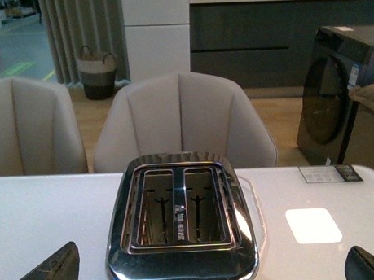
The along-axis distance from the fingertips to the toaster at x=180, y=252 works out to 16.0 centimeters.
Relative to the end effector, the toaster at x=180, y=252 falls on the left.
